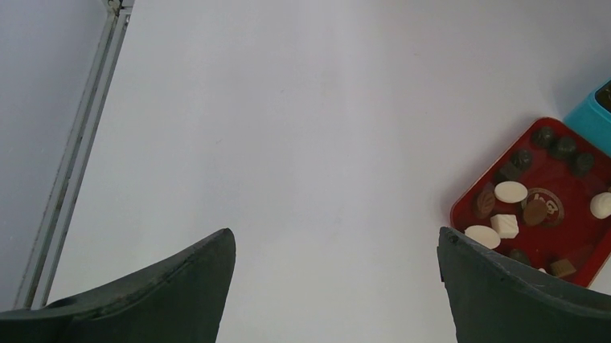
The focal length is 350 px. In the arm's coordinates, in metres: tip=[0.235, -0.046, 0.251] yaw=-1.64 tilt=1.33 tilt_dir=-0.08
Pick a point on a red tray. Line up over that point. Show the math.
Red tray: pixel (580, 240)
Spot straight below the gripper: (325, 310)
Gap right in the picture ≈ 0.310 m
Gap up in the picture ≈ 0.083 m
Picture right, in the arm's axes = (cos(yaw), sin(yaw)) = (cos(-1.64), sin(-1.64)) = (-0.069, -0.998)
Picture up, in the arm's axes = (-sin(yaw), cos(yaw)) = (0.998, -0.069)
Move = gap right × picture right + gap up × picture up = 0.310 × (-0.069, -0.998) + 0.083 × (0.998, -0.069) = (0.061, -0.315) m
Target = tip + move = (0.235, -0.046) + (0.061, -0.315) = (0.296, -0.361) m
Distance to move = √(0.061² + (-0.315)²) = 0.321 m
Already lined up (within 0.02 m)? 0.321 ≥ 0.02, so no
